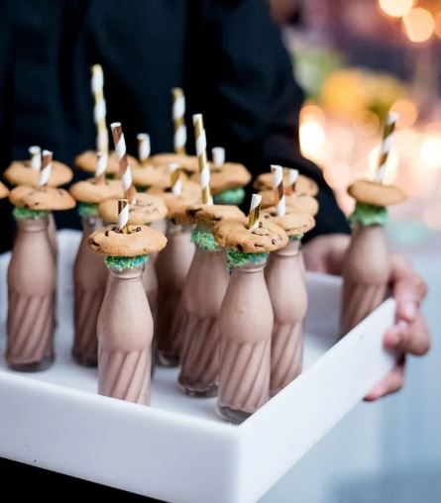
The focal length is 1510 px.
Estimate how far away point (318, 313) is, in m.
1.118
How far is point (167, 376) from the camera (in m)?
1.012
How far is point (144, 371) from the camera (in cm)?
92.5
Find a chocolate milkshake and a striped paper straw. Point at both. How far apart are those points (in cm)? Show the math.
Chocolate milkshake: at (245, 319), depth ≈ 92.5 cm
Striped paper straw: at (202, 158), depth ≈ 96.4 cm
Difference in the image plane ≈ 10.4 cm
Depth difference = 96.4 − 92.5 = 3.9 cm
Total distance = √(difference in the image plane² + depth difference²) = √(10.4² + 3.9²) = 11.1 cm
